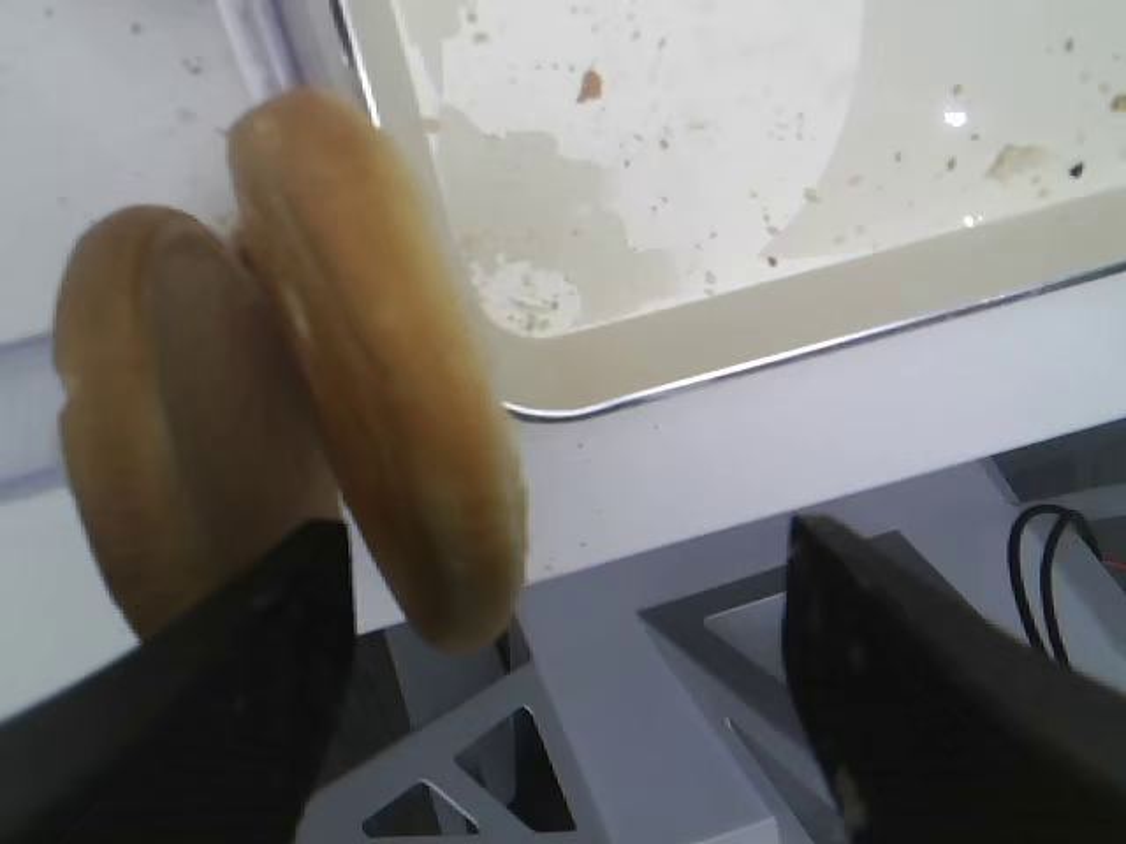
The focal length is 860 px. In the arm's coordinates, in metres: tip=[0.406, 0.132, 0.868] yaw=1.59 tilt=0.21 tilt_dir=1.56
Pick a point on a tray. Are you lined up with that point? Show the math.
Tray: at (776, 334)
Spot straight below the gripper: (490, 376)
Offset right in the picture: about 0.065 m
Offset up in the picture: about 0.007 m
Picture right, in the arm's axes = (cos(yaw), sin(yaw)) = (cos(1.59), sin(1.59)) = (-0.019, 1.000)
Picture up, in the arm's axes = (-sin(yaw), cos(yaw)) = (-1.000, -0.019)
Move = offset right * picture right + offset up * picture up = 0.065 * (-0.019, 1.000) + 0.007 * (-1.000, -0.019) = (-0.008, 0.065) m
Goal = tip + move = (0.406, 0.132) + (-0.008, 0.065) = (0.398, 0.197) m
Length of the move = sqrt((-0.008)^2 + 0.065^2) = 0.065 m
Lined up (within 0.02 m)? 0.065 >= 0.02, so no
